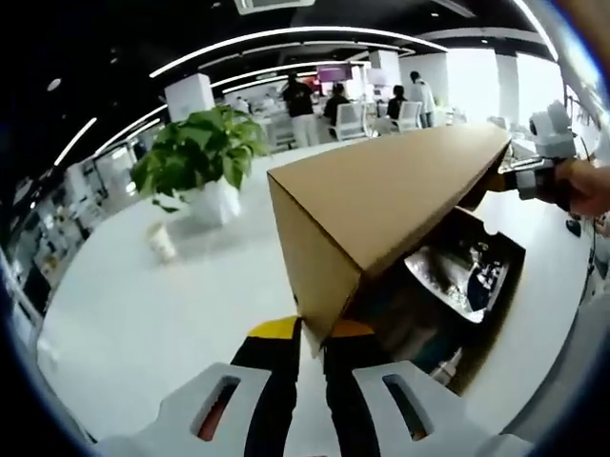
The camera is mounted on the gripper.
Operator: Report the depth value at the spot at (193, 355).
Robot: 22.2 cm
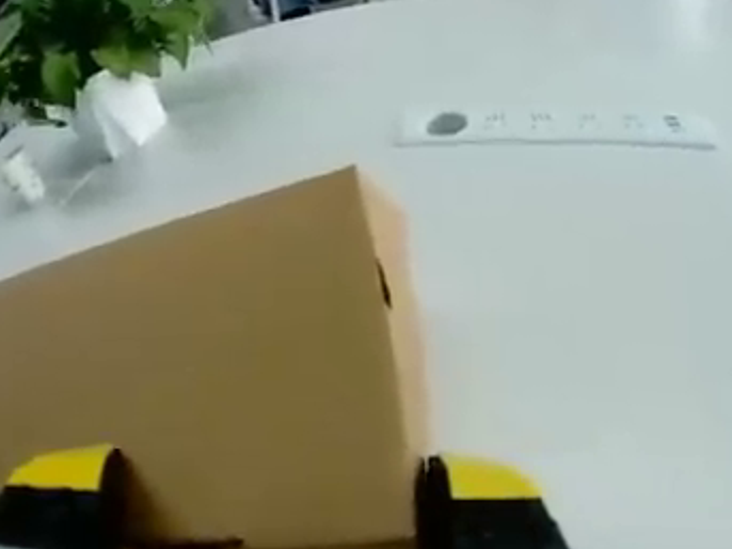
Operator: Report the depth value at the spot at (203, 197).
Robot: 40.2 cm
